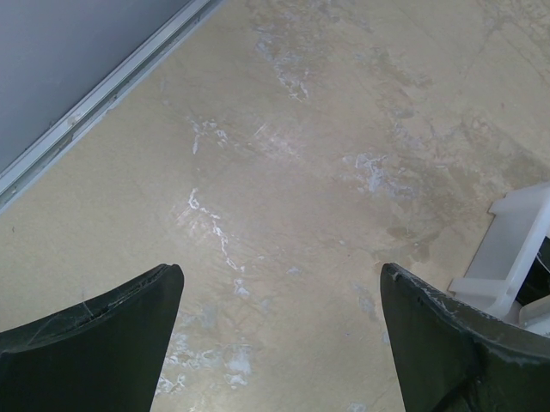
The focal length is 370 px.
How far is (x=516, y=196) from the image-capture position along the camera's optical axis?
33.1 centimetres

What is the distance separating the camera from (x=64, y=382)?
7.6 cm

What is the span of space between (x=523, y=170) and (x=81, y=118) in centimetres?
43.7

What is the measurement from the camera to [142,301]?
0.11 metres

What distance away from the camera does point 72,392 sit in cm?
7.9

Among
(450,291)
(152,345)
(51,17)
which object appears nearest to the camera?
(152,345)

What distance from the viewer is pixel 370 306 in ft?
1.08

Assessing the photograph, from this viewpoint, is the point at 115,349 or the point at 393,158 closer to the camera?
the point at 115,349

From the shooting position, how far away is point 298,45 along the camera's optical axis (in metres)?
0.36

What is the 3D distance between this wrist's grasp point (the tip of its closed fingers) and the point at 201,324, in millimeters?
192

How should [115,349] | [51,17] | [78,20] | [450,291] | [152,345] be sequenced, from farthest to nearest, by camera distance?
[450,291], [78,20], [51,17], [152,345], [115,349]

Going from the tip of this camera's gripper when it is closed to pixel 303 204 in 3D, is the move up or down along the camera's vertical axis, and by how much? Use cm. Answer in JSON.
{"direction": "up", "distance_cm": 2.8}

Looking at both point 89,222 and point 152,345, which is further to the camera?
point 89,222

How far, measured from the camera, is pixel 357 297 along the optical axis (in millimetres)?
330

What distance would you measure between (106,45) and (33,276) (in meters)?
0.21

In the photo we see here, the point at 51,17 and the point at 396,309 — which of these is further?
the point at 51,17

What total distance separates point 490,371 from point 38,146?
38.5cm

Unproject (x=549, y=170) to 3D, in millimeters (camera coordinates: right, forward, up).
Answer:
(290, 369, 38)

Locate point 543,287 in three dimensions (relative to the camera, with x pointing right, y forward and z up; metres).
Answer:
(0.256, 0.332, -0.077)

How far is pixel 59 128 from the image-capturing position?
34.8 cm

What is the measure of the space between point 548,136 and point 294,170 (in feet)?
0.92

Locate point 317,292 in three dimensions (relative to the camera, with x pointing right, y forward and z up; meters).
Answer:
(0.038, 0.327, -0.077)

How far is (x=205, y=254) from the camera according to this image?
32.3 cm

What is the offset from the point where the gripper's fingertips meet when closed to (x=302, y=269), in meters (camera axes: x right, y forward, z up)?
(0.023, 0.181, -0.030)

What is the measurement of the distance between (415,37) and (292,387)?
0.36 meters

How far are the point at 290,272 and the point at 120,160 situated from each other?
17.7 cm

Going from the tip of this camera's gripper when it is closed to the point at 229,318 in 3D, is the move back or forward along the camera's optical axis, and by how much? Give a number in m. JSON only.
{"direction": "forward", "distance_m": 0.169}
